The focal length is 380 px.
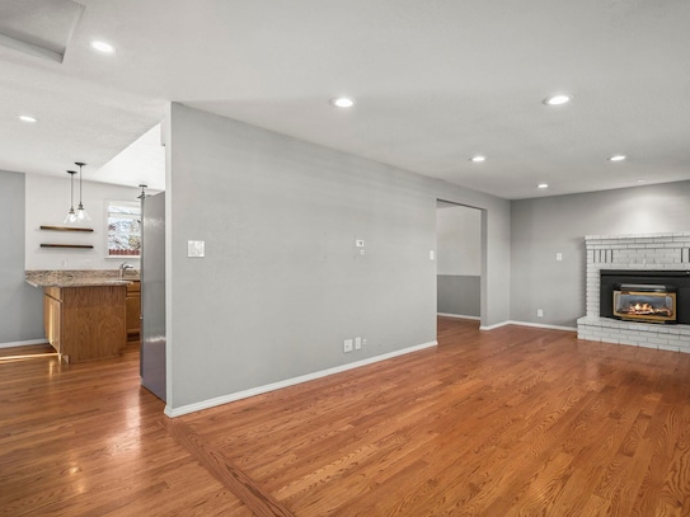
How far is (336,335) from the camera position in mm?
4092

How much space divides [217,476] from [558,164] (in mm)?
4754

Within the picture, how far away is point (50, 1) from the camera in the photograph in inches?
78.2

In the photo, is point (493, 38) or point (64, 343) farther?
point (64, 343)

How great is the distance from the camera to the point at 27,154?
4.72 m

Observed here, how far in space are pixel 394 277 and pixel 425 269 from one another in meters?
0.64

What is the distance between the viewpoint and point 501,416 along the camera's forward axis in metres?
2.89

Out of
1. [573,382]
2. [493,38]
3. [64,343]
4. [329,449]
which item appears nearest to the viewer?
[493,38]

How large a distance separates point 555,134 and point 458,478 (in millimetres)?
3114

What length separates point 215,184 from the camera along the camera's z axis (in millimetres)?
3247

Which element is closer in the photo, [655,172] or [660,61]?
[660,61]

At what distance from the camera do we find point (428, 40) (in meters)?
2.04

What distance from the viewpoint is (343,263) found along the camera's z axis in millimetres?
4181

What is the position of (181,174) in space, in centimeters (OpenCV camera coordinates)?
(-128, -66, 307)

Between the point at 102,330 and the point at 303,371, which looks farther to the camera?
the point at 102,330

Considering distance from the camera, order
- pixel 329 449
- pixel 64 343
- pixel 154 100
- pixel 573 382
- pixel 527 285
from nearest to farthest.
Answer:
pixel 329 449
pixel 154 100
pixel 573 382
pixel 64 343
pixel 527 285

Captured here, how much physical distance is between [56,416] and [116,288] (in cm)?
228

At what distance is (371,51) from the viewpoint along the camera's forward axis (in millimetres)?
2186

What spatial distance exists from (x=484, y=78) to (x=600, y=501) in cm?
252

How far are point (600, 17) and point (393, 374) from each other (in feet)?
11.1

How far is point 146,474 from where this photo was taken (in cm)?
223

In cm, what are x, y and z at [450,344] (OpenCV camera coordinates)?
(153, 124, 539)

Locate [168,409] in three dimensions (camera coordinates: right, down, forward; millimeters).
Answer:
(-1372, 1182, 3067)
